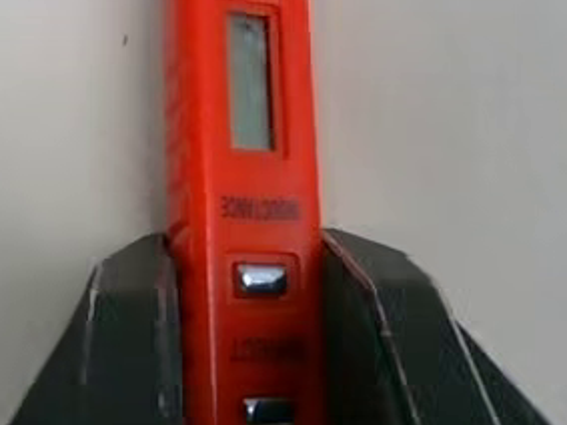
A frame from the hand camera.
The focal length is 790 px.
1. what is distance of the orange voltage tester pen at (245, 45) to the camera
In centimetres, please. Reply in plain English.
From the viewpoint of this photo, the orange voltage tester pen at (245, 45) is 9.5 centimetres away.
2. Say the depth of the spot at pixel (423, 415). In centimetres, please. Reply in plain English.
From the viewpoint of this photo, the spot at pixel (423, 415) is 6.4 centimetres away.
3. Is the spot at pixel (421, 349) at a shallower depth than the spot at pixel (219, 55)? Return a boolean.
true
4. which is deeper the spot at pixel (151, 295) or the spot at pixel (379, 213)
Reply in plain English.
From the camera's viewpoint, the farther of the spot at pixel (151, 295) and the spot at pixel (379, 213) is the spot at pixel (379, 213).
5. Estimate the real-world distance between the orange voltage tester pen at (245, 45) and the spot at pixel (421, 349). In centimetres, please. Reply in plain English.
The real-world distance between the orange voltage tester pen at (245, 45) and the spot at pixel (421, 349) is approximately 4.4 centimetres.
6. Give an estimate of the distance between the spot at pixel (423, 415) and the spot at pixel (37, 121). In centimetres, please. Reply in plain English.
The spot at pixel (423, 415) and the spot at pixel (37, 121) sit about 6.6 centimetres from each other.
